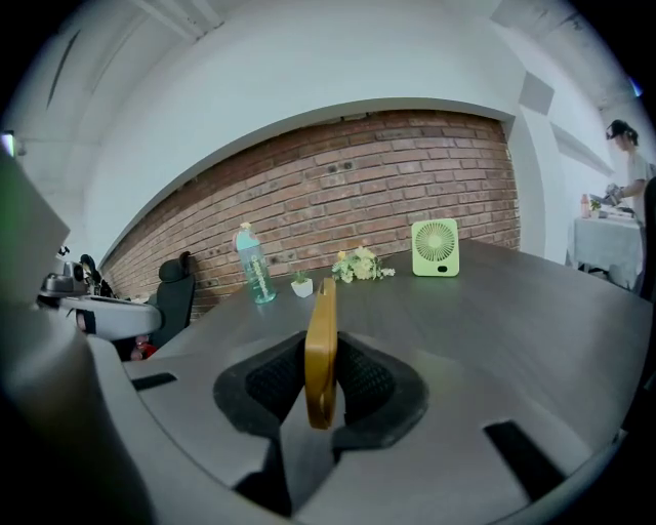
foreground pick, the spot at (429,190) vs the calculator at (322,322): the calculator at (322,322)
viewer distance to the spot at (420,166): 0.599 m
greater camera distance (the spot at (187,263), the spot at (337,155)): the spot at (187,263)
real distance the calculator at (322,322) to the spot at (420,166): 0.826 m
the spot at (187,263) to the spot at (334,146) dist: 1.073 m
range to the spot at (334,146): 0.622 m
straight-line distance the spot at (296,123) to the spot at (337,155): 0.232 m
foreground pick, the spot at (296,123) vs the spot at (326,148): the spot at (296,123)
